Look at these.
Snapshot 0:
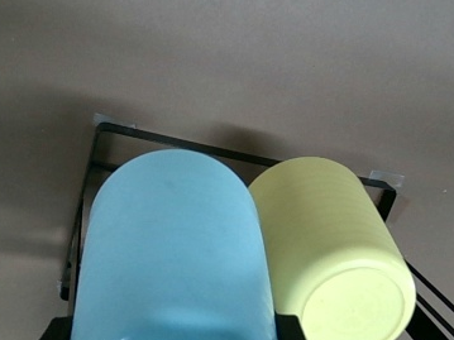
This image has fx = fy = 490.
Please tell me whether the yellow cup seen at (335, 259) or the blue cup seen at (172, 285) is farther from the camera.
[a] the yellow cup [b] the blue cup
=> [a] the yellow cup
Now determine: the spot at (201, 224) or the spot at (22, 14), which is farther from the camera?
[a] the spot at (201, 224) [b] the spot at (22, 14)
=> [b] the spot at (22, 14)
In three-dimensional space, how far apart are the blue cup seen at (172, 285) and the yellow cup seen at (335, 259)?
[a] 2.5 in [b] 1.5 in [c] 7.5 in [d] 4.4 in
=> [d] 4.4 in
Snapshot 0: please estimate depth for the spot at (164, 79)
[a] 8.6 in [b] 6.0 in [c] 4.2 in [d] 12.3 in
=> [d] 12.3 in
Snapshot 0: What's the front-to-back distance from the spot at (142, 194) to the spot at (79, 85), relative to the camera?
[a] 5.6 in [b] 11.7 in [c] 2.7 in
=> [a] 5.6 in
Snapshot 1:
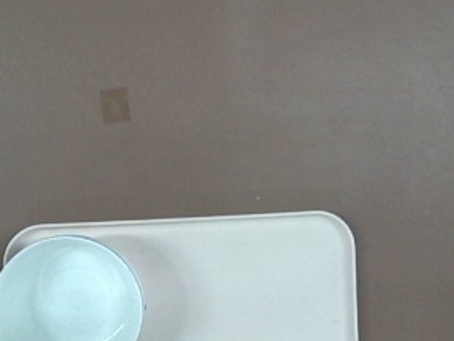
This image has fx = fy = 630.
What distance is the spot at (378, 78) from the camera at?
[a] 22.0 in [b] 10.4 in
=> [a] 22.0 in
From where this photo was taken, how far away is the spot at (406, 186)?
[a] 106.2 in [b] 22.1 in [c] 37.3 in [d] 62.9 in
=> [b] 22.1 in
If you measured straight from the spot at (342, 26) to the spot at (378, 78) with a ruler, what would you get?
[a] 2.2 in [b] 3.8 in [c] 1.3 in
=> [a] 2.2 in
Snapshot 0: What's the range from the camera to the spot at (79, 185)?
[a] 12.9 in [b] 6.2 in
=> [a] 12.9 in
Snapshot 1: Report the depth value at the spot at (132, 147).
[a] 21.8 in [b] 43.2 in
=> [a] 21.8 in
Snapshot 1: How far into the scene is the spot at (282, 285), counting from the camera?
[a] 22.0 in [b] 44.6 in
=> [a] 22.0 in
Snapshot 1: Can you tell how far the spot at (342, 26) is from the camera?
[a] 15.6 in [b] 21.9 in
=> [b] 21.9 in
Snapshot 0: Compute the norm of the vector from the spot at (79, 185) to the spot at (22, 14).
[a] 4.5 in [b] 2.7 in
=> [a] 4.5 in
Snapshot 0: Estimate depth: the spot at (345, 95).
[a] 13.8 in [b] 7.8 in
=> [a] 13.8 in
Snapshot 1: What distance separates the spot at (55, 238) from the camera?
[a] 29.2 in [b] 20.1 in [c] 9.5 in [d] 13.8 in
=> [b] 20.1 in
